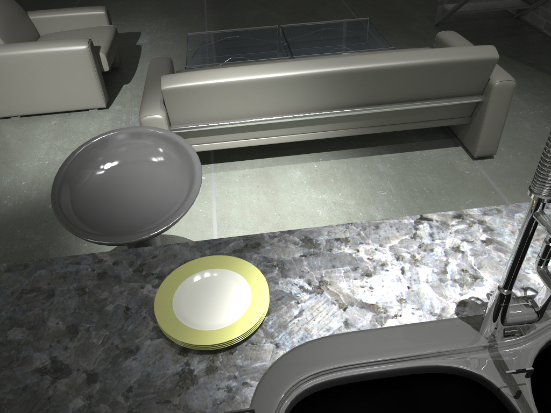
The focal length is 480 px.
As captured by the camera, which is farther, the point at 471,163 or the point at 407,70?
the point at 471,163

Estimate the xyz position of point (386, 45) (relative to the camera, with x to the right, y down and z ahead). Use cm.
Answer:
(88, -129, 382)

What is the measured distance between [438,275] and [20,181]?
284cm

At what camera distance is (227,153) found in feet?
10.4

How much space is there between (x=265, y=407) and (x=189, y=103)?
201 cm

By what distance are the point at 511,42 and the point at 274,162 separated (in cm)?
289

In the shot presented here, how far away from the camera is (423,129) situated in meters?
3.29

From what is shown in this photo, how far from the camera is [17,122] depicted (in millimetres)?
3630

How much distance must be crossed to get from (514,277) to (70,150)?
10.3ft

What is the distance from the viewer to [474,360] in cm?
82

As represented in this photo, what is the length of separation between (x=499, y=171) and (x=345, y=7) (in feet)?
11.0

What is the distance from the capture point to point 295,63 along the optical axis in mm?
2486

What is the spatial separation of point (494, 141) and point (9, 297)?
2.72 metres

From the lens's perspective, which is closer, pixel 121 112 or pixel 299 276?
pixel 299 276

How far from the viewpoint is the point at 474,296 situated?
91 centimetres

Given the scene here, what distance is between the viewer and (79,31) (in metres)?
3.94

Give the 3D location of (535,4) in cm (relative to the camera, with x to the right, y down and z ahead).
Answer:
(249, -194, 457)

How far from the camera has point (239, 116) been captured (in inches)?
104

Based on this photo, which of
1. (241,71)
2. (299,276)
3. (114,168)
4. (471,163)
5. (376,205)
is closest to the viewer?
(299,276)

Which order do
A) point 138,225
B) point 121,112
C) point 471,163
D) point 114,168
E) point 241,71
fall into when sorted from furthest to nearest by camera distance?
point 121,112 > point 471,163 > point 241,71 > point 114,168 > point 138,225

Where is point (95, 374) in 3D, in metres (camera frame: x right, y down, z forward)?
(-0.31, 0.29, 0.82)

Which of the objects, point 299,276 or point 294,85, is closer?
point 299,276

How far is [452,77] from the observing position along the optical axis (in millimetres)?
2615
